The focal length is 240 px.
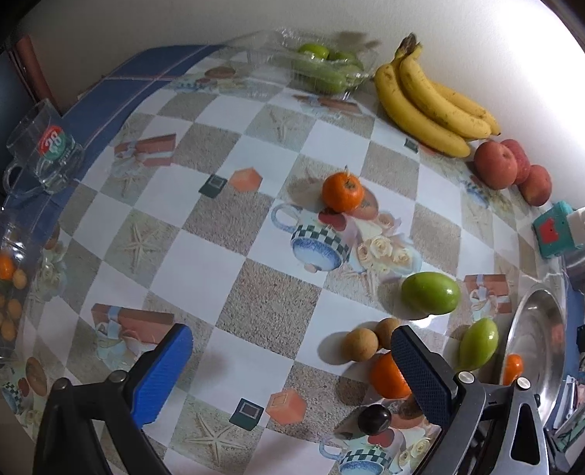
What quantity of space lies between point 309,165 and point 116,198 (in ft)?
0.70

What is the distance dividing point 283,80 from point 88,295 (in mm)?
371

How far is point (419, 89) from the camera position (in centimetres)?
23.5

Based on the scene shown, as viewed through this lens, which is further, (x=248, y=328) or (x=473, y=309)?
(x=473, y=309)

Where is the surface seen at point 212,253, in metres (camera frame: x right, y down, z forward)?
(-0.067, 0.013, 0.193)

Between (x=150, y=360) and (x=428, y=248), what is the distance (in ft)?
0.80

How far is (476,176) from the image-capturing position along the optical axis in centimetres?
27.3

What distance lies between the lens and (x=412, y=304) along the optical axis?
180mm

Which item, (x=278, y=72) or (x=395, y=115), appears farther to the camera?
(x=278, y=72)

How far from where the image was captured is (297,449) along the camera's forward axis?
13.4 centimetres

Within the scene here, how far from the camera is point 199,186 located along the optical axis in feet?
0.71

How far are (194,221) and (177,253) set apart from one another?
0.03 m

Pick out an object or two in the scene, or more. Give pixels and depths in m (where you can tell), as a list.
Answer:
- glass mug (48, 153)
- longans (360, 343): 0.155 m

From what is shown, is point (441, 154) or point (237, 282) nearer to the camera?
point (237, 282)

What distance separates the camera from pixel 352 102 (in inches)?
11.77

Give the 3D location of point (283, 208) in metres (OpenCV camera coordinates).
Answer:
(-0.008, -0.026, 0.216)

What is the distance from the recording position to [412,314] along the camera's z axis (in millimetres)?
188

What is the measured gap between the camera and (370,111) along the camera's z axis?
0.29m
